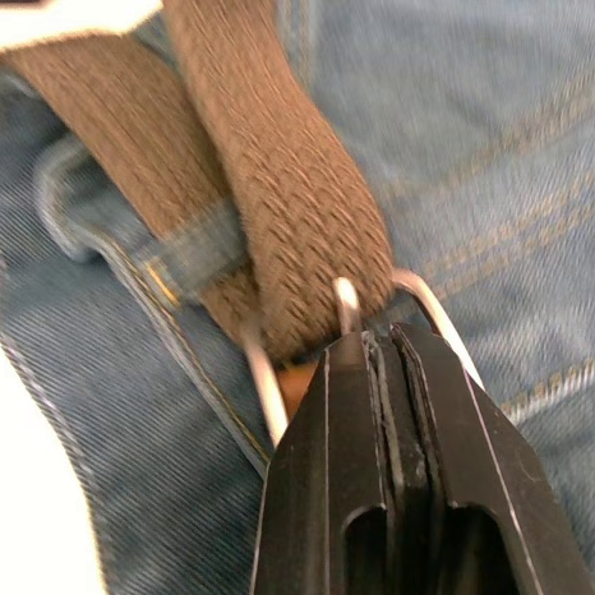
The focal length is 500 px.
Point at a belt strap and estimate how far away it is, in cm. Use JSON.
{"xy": [313, 222], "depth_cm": 9.8}
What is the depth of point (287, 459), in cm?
6.2
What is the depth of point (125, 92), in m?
0.117
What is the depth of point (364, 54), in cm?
16.5
